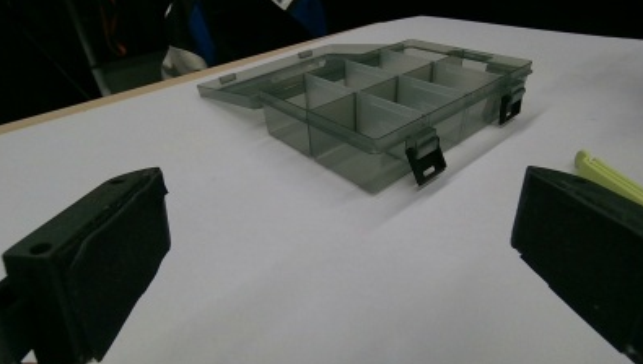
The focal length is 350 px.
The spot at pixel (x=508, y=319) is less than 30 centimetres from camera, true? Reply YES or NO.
YES
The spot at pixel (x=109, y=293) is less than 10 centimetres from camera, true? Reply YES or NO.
YES
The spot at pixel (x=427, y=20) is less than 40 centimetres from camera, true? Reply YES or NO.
NO
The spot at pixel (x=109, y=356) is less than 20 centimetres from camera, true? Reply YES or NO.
YES
